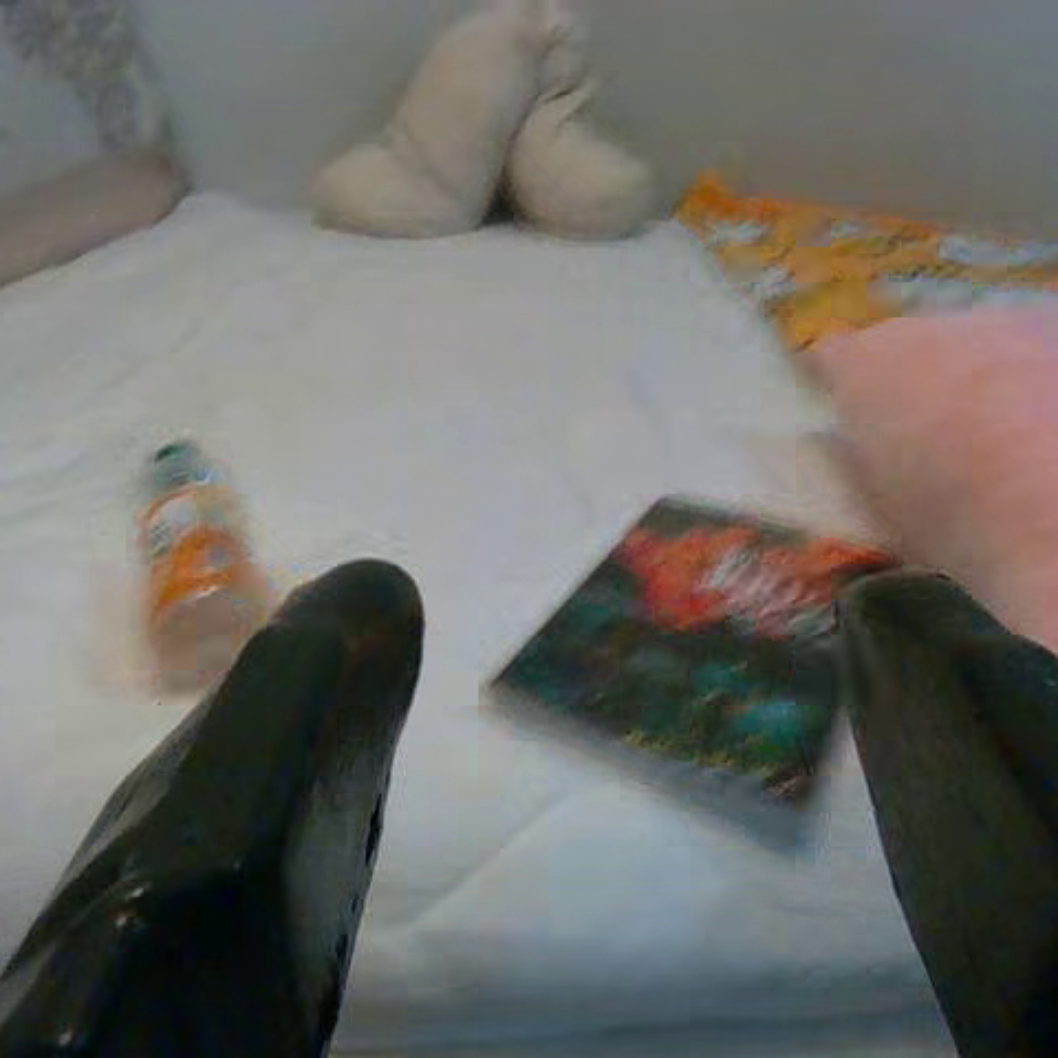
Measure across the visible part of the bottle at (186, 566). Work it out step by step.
Actual size ≈ 4.6 cm
Edge pixels: (149, 569), (252, 561)
Size in pixels = √((252 − 149)² + (569 − 561)²) = 103 px
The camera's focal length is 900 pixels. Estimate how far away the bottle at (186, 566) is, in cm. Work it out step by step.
Distance = focal length × actual size / size in pixels = 900 × 4.6 / 103 = 40.2 cm
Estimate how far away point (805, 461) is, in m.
0.614
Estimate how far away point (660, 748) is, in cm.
36.6
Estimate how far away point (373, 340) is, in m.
0.803
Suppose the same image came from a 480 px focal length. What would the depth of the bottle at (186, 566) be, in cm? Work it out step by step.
Distance = focal length × actual size / size in pixels = 480 × 4.6 / 103 = 21.4 cm
